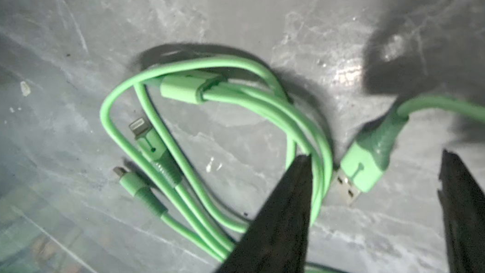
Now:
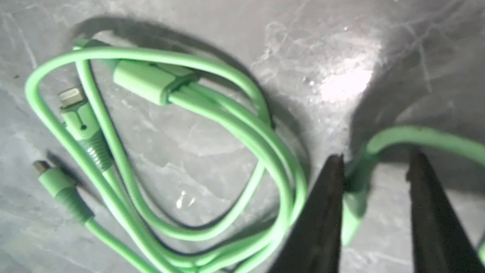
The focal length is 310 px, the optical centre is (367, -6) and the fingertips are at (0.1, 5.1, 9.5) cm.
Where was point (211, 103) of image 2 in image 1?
[238, 93]
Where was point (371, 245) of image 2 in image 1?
[375, 206]
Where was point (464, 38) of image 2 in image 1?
[455, 29]
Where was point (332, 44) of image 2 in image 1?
[342, 32]
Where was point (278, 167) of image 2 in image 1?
[302, 138]
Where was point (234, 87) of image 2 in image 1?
[256, 78]
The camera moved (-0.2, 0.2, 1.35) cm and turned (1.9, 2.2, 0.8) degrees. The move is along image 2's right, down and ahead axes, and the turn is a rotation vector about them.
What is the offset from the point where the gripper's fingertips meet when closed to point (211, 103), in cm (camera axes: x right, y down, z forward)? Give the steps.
Same point in image 1: (238, 93)
Lens distortion: small
With the camera's turn undone = (238, 93) rotated by (-1.9, -2.2, -0.8) degrees = (224, 108)
Disparity in x = 224 - 211 = 13 px
Pixels from centre = 224 - 367 = -143 px
Depth = (focal length × move right - pixels from centre × move ahead) / disparity = (310 × (-0.2) - (-143) × 1.35) / 13 = (-62 - (-193.05)) / 13 = 131.05 / 13 = 10.1 cm
Right of the camera ≈ -5.1 cm
Down from the camera ≈ 3.3 cm
Offset = (right, down, depth) - fingertips = (-5.1, 3.3, 10.1) - (0.1, 5.1, 9.5) = (-5.2, -1.8, 0.6) cm
Between the fingers? no
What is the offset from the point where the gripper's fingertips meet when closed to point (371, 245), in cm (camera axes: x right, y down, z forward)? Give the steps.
Same point in image 1: (375, 206)
Lens distortion: small
With the camera's turn undone = (375, 206) rotated by (-1.9, -2.2, -0.8) degrees = (366, 221)
Disparity in y = 221 - 245 = -24 px
Pixels from centre = 221 - (-6) = 227 px
Depth = (focal length × move down - pixels from centre × move ahead) / disparity = (310 × 0.2 - 227 × 1.35) / (-24) = (62 - 306.45) / (-24) = -244.45 / (-24) = 10.2 cm
Right of the camera ≈ 0.1 cm
Down from the camera ≈ 7.7 cm
Offset = (right, down, depth) - fingertips = (0.1, 7.7, 10.2) - (0.1, 5.1, 9.5) = (0.0, 2.6, 0.7) cm
Between the fingers? no
